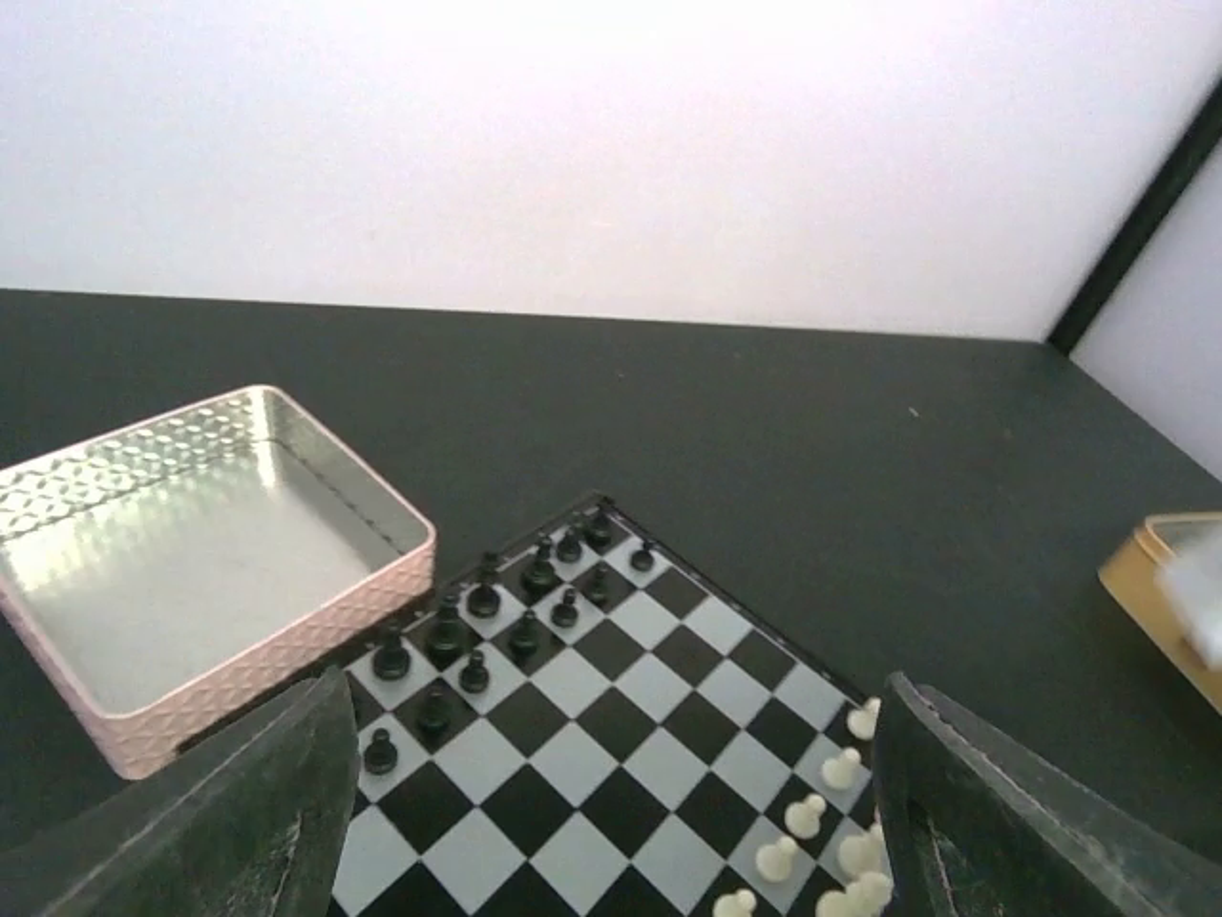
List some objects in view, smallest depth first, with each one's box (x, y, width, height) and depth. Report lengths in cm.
- white chess piece: [756, 835, 42, 48]; 33.3 cm
- black chess piece: [363, 728, 36, 48]; 33.4 cm
- white chess piece: [836, 833, 46, 46]; 34.4 cm
- white chess piece: [785, 793, 42, 46]; 35.0 cm
- black chess piece: [416, 686, 35, 48]; 35.5 cm
- black chess piece: [372, 629, 39, 51]; 36.8 cm
- black chess piece: [460, 650, 29, 43]; 37.3 cm
- checkered chessboard: [330, 510, 544, 407]; 37.6 cm
- white chess piece: [821, 747, 40, 44]; 37.8 cm
- black chess piece: [426, 592, 40, 73]; 38.7 cm
- black chess piece: [510, 609, 28, 46]; 39.9 cm
- black chess piece: [468, 552, 32, 67]; 40.9 cm
- black chess piece: [552, 586, 27, 43]; 41.6 cm
- black chess piece: [521, 535, 38, 61]; 43.0 cm
- black chess piece: [582, 562, 27, 46]; 43.6 cm
- black chess piece: [556, 514, 28, 50]; 45.3 cm
- black chess piece: [630, 539, 27, 34]; 46.0 cm
- black chess piece: [584, 497, 29, 53]; 47.0 cm

